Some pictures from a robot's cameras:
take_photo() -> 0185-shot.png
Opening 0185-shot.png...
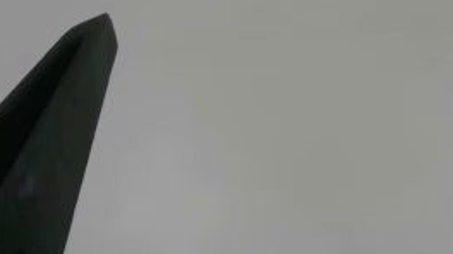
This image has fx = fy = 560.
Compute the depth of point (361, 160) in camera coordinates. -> about 27.1 centimeters
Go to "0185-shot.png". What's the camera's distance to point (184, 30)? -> about 35.6 centimeters
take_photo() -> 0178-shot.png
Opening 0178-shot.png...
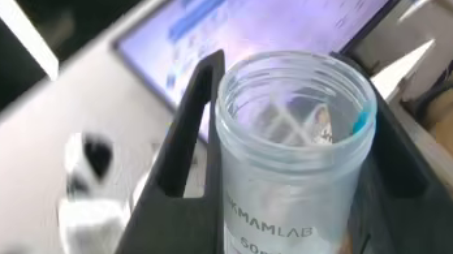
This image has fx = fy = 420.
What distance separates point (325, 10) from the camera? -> about 296.3 centimeters
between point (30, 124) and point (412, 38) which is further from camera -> point (412, 38)
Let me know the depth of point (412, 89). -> about 336.2 centimeters
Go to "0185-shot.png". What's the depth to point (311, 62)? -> about 31.9 centimeters
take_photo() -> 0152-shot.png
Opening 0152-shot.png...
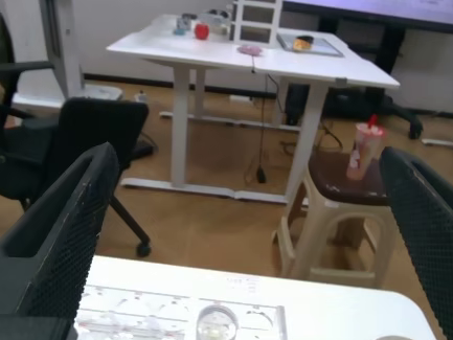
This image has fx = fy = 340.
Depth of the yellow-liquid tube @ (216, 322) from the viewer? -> about 28.8 centimeters
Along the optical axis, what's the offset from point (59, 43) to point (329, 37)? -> about 37.9 centimeters
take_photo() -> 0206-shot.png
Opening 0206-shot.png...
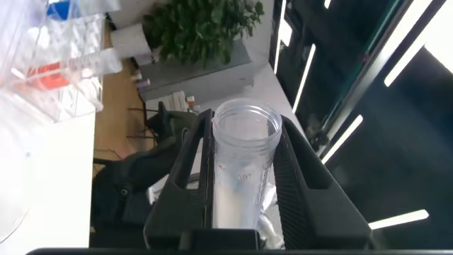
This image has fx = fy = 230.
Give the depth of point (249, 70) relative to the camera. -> about 344.9 centimeters
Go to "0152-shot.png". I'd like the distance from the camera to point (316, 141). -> about 248.9 centimeters
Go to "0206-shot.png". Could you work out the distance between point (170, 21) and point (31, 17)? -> about 261.3 centimeters
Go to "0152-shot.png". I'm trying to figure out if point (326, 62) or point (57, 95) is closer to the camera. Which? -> point (326, 62)
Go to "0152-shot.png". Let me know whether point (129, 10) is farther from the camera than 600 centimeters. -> no
